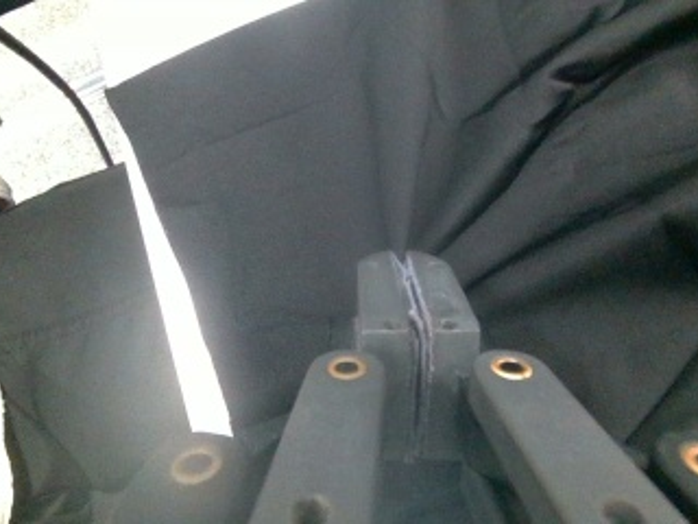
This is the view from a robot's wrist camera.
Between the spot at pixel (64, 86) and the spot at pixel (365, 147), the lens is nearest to the spot at pixel (365, 147).
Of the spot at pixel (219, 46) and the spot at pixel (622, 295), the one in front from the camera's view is the spot at pixel (622, 295).
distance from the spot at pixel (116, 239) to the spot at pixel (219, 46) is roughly 153 mm
